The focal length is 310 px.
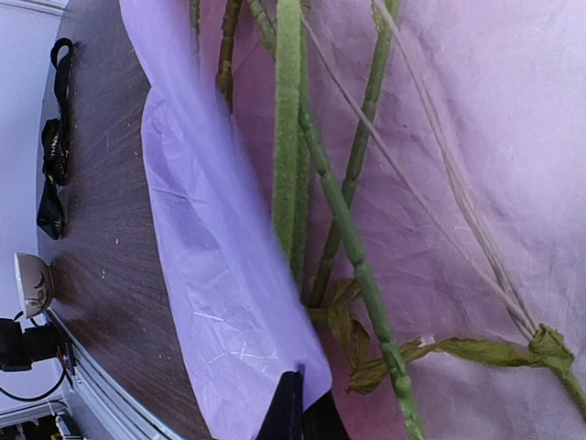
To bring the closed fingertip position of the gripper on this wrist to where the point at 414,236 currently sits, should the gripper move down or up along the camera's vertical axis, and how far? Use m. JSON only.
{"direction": "up", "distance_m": 0.049}

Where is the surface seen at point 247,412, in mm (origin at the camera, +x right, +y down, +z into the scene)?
(-26, 103, 141)

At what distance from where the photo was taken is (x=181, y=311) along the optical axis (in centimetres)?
16.5

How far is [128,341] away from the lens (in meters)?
0.227

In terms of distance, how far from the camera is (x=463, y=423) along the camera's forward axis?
0.084 metres

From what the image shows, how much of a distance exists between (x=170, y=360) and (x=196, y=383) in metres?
0.033

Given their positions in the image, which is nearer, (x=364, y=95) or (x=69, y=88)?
(x=364, y=95)

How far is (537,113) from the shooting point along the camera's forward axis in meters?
0.071

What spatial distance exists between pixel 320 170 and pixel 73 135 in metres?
0.362

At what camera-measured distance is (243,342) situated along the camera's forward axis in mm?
137

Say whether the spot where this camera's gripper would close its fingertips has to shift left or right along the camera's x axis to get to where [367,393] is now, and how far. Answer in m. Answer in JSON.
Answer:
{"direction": "right", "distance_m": 0.026}

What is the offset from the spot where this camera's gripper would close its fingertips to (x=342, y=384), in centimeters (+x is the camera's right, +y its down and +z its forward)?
(1.6, 1.2, 1.9)

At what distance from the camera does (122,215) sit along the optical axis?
215 millimetres

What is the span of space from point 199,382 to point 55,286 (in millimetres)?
431

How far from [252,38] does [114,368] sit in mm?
322

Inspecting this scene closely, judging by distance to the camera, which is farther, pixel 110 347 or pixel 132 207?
pixel 110 347

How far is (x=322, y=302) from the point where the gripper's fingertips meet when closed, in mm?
34

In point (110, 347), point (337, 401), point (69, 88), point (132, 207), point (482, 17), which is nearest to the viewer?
point (482, 17)

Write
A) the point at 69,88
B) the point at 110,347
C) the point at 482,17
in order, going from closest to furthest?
the point at 482,17
the point at 110,347
the point at 69,88

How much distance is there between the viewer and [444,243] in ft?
0.296

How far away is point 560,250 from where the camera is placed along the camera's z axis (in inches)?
2.70

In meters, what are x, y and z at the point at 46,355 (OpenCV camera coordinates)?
(-0.440, 0.239, 0.382)

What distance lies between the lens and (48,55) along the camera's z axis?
53.3cm

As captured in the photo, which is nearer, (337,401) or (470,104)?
(470,104)

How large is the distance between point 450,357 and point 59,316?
586 millimetres

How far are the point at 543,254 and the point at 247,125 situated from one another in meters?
0.129

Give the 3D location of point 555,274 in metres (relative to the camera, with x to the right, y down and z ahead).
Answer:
(0.077, 0.017, 0.069)
